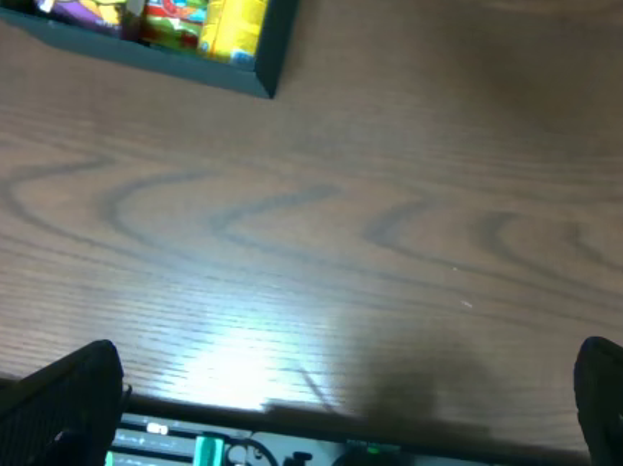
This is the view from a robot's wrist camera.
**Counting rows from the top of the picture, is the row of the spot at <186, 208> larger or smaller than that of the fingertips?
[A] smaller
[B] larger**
[A] smaller

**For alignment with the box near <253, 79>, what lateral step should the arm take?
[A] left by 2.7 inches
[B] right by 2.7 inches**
[A] left by 2.7 inches

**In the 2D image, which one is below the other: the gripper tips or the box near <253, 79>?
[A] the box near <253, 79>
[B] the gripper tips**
[B] the gripper tips

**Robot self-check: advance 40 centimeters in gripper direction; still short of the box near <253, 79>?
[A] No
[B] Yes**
[A] No

